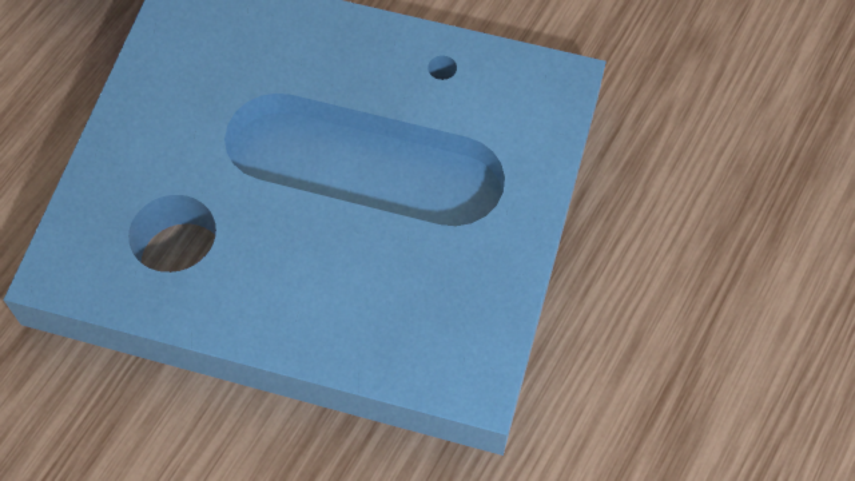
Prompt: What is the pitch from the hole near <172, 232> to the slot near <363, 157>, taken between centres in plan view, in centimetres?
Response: 8

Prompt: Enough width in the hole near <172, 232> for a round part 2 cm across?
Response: yes

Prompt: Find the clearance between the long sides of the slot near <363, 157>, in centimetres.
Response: 4

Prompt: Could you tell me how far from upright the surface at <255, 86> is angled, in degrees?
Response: 90

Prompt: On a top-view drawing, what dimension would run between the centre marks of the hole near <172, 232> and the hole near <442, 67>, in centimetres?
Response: 13

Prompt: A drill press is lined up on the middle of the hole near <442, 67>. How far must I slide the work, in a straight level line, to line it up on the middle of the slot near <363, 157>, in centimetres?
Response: 5

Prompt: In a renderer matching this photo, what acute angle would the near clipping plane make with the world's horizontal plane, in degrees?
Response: 27

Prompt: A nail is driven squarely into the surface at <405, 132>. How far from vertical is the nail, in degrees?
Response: 89

